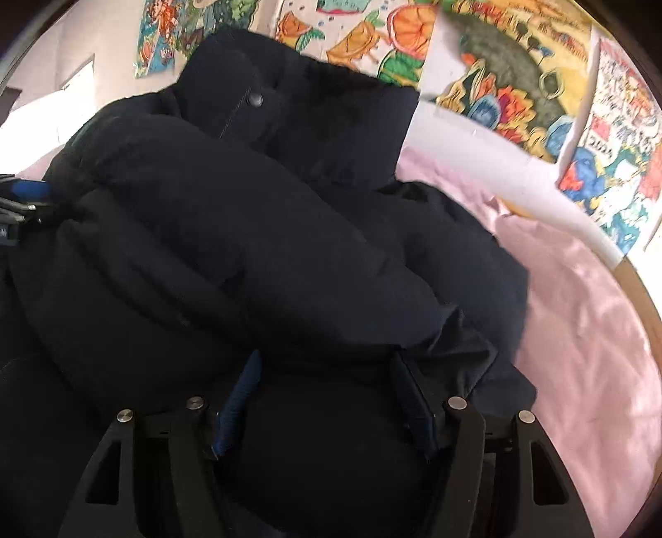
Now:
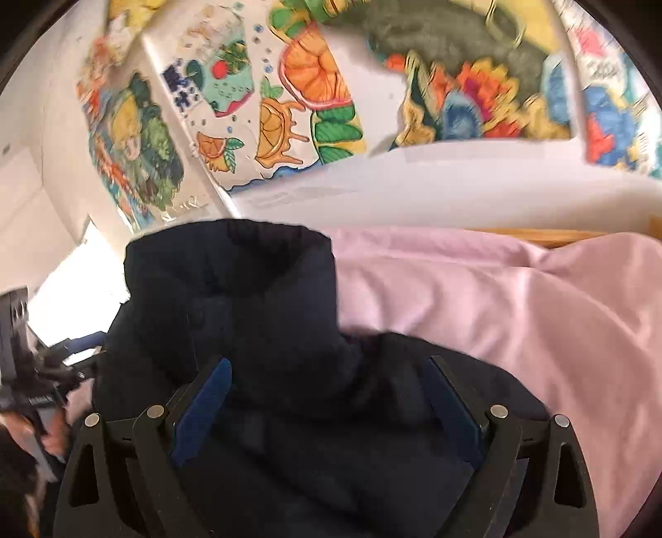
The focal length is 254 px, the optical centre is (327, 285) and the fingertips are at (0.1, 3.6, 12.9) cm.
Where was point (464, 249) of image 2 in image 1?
[455, 180]
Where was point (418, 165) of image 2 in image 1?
[440, 121]
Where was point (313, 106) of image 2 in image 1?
[397, 46]
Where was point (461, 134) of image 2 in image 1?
[480, 120]
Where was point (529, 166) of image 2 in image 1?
[514, 163]
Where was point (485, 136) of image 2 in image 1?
[495, 131]
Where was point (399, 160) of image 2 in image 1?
[430, 110]
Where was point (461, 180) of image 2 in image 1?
[465, 146]
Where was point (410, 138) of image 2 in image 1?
[447, 103]
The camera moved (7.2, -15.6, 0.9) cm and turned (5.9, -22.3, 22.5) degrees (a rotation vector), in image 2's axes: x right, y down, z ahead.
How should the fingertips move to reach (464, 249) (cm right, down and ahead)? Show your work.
In image 1: (455, 180)
Lens distortion: too large to triangulate
Depth ≈ 24.8 cm
Right of the camera ≈ 15.0 cm
Down from the camera ≈ -4.0 cm
Offset = (right, down, depth) − fingertips = (15.0, -4.0, 24.8) − (0.1, 3.6, 12.9) = (14.9, -7.6, 11.9) cm
Would the fingertips close on that exact spot? no
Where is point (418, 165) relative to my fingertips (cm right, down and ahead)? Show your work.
In image 1: (440, 121)
Lens distortion: too large to triangulate
Depth ≈ 24.1 cm
Right of the camera ≈ 10.0 cm
Down from the camera ≈ -13.0 cm
Offset = (right, down, depth) − fingertips = (10.0, -13.0, 24.1) − (0.1, 3.6, 12.9) = (9.9, -16.6, 11.2) cm
Would the fingertips close on that exact spot? no
